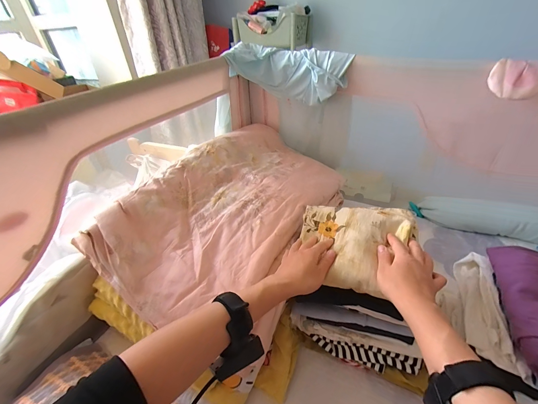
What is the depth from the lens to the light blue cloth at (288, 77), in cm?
85.7
